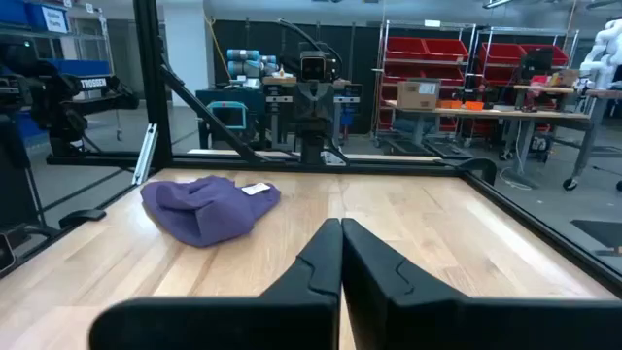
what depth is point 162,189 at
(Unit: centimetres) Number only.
50.3

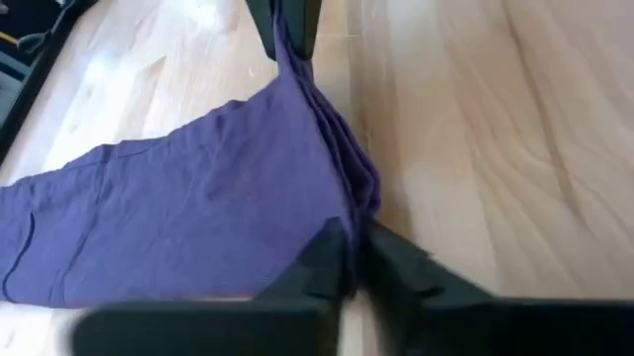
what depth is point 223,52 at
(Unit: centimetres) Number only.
25.6

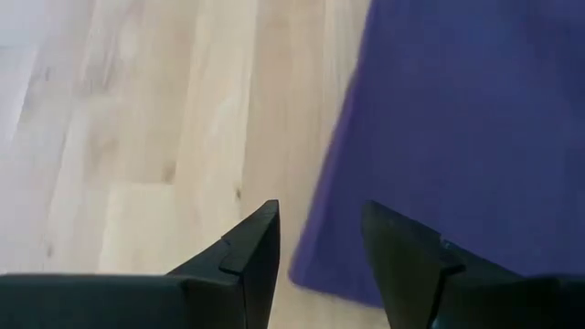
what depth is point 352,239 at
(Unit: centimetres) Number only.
16.5

